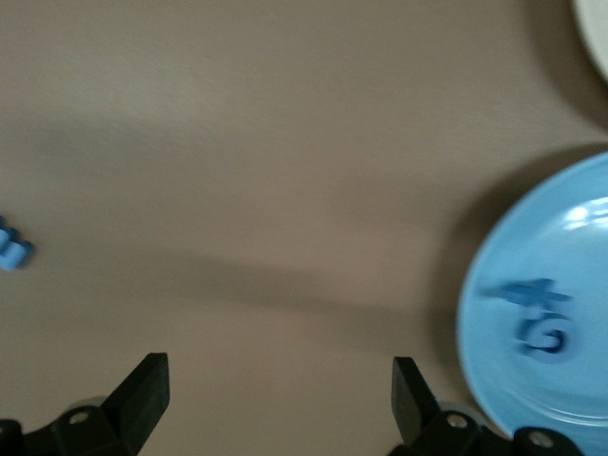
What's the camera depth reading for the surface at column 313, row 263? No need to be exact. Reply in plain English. Around 25 centimetres.
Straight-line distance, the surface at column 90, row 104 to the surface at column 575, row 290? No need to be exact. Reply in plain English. About 32 centimetres, straight-line.
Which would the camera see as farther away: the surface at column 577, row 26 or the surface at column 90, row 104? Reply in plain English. It would be the surface at column 90, row 104.
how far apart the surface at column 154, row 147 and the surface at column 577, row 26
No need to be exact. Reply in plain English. Roughly 25 centimetres.
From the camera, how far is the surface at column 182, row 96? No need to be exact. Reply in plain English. Approximately 23 centimetres.
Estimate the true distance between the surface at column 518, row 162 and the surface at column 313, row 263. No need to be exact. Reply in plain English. roughly 14 centimetres
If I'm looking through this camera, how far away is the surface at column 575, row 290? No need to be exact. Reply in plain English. I'd estimate 23 centimetres.
